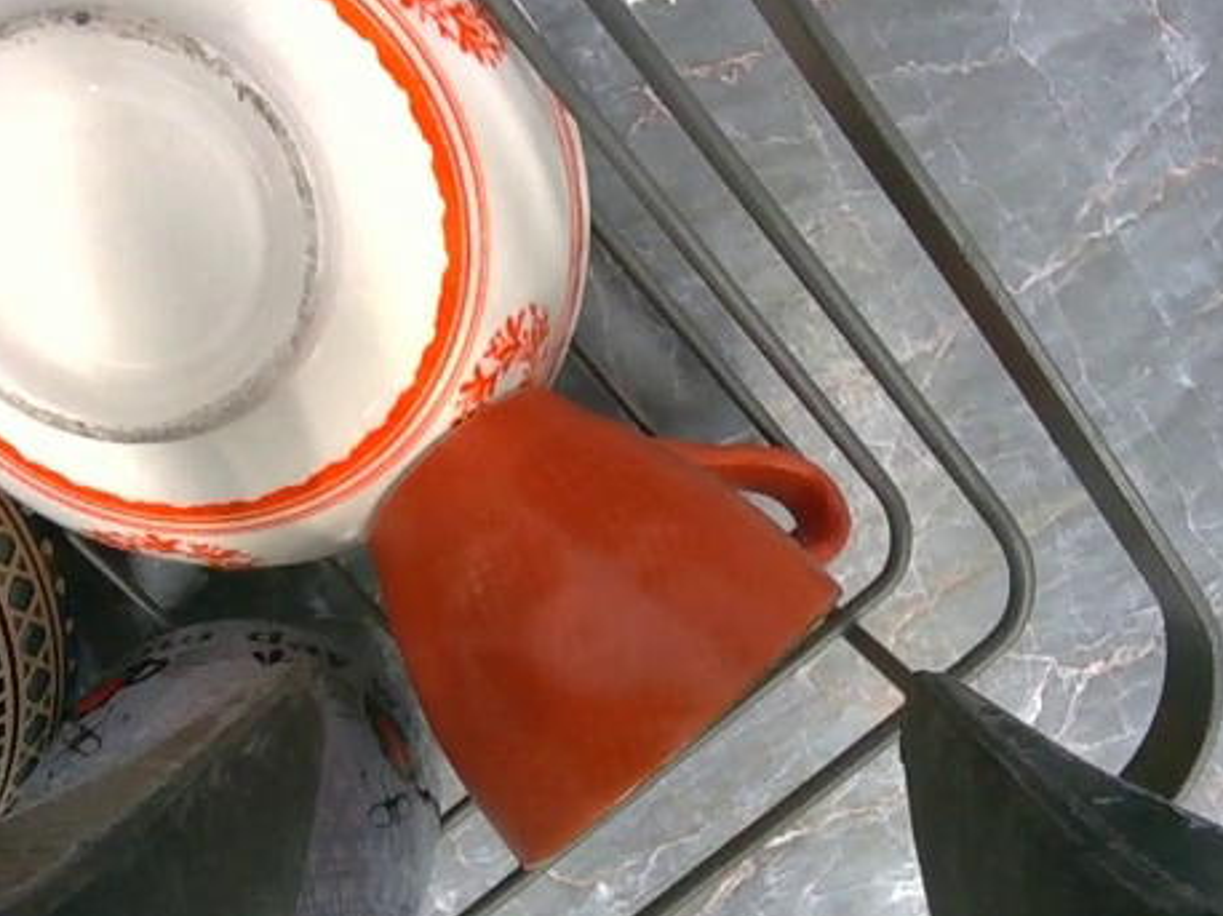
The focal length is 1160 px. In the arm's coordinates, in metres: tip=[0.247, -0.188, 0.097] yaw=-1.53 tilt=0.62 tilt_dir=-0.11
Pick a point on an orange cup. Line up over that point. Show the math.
Orange cup: at (602, 591)
Going straight down, the gripper lands at: (616, 697)
Offset right in the image: about 0.000 m
Offset up in the image: about 0.013 m
Image right, in the arm's axes = (cos(yaw), sin(yaw)) = (cos(-1.53), sin(-1.53)) = (0.041, -0.999)
Image up, in the arm's axes = (-sin(yaw), cos(yaw)) = (0.999, 0.041)
Move = offset right * image right + offset up * image up = 0.000 * (0.041, -0.999) + 0.013 * (0.999, 0.041) = (0.013, 0.001) m
New position = tip + move = (0.247, -0.188) + (0.013, 0.001) = (0.260, -0.187) m
Distance to move = sqrt(0.013^2 + 0.001^2) = 0.013 m
Already lined up (within 0.02 m)? 0.013 < 0.02, so yes
